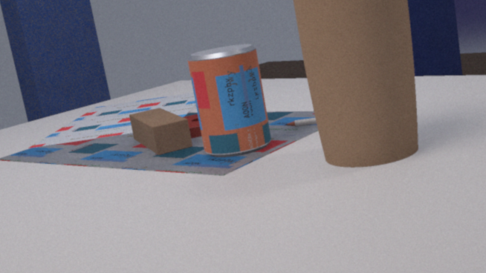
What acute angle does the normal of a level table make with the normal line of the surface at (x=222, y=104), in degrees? About 90 deg.
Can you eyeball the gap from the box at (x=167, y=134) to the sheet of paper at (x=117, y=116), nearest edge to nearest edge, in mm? About 26 mm.
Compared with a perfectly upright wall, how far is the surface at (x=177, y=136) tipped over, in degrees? About 0 deg.
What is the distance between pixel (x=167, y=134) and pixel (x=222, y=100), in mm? About 112 mm.
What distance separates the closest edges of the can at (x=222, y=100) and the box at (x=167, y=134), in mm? About 35 mm.
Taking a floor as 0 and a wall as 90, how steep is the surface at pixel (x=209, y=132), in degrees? About 90 deg.
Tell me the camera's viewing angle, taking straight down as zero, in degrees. About 78 deg.
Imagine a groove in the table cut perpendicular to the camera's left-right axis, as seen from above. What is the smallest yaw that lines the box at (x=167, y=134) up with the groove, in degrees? About 19 deg.
